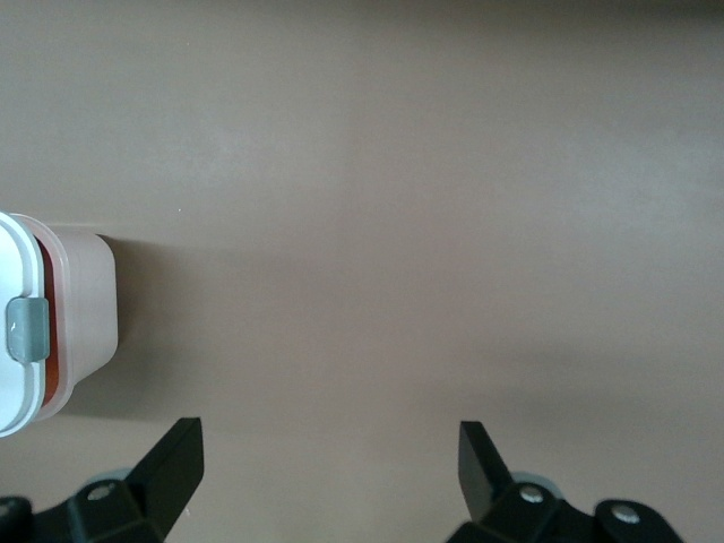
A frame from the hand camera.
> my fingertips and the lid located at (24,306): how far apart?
0.441 meters
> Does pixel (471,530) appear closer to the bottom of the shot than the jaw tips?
yes
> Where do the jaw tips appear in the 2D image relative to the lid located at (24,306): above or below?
below
